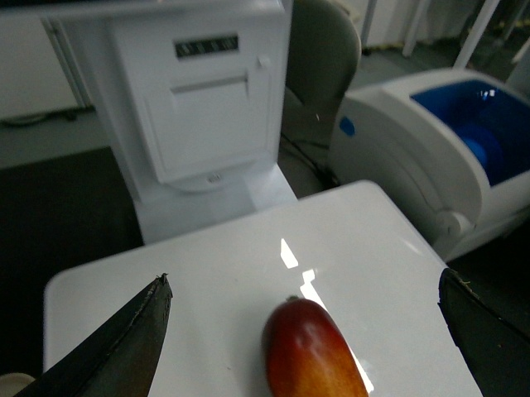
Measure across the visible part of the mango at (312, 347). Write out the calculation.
Real span ≈ 6.1 cm
Edges: (263, 347), (349, 347)
Span in the image = 349 − 263 = 86 px
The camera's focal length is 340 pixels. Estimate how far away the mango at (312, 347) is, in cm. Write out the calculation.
Distance from the camera = focal length × real span ÷ span in the image = 340 × 6.1 ÷ 86 = 24.1 cm
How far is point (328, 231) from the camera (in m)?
0.376
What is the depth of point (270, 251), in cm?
35.8
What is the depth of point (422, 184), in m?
0.374
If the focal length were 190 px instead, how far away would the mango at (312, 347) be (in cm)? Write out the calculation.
Distance from the camera = focal length × real span ÷ span in the image = 190 × 6.1 ÷ 86 = 13.5 cm
